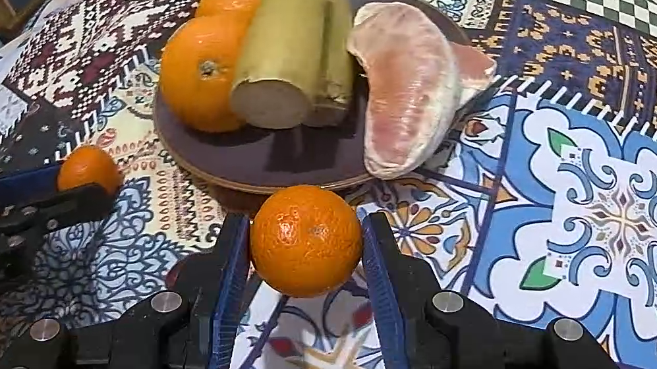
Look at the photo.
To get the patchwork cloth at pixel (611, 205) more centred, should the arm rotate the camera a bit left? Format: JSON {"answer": "no"}
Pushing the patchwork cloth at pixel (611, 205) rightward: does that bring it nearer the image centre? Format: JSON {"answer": "no"}
